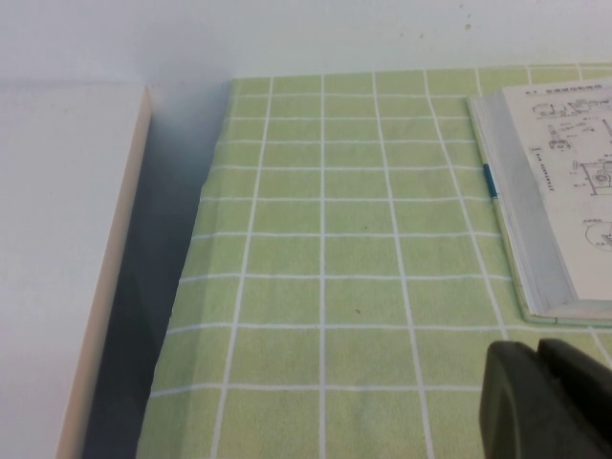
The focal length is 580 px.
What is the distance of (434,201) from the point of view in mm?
433

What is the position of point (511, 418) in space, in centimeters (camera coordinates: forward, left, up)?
(9.1, -3.2, -2.8)

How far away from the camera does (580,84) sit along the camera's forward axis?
53.2 centimetres

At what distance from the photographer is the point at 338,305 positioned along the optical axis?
0.354 metres

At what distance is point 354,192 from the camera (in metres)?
0.446

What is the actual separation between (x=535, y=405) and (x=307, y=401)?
0.228 meters

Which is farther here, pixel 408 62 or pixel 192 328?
pixel 408 62

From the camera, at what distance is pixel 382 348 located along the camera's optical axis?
327mm

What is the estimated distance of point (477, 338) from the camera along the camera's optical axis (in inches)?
12.98

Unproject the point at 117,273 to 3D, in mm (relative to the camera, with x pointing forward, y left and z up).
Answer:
(420, 134, -26)

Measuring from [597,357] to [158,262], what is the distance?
59.6 centimetres

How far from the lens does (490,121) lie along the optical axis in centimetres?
51.4

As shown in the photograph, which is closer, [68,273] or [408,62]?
[68,273]

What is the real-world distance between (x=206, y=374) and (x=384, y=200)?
0.195 m

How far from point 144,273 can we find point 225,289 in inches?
18.36

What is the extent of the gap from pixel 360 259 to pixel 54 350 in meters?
0.196

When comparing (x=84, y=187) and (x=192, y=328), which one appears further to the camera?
(x=84, y=187)

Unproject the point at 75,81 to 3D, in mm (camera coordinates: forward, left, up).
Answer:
(606, 237, 162)

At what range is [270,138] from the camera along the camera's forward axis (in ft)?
1.685

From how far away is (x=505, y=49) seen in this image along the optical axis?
598 mm

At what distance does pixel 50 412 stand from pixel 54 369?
0.029 metres

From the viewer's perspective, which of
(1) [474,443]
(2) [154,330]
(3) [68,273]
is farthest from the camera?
(2) [154,330]

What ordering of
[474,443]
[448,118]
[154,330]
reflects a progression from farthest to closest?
[154,330]
[448,118]
[474,443]
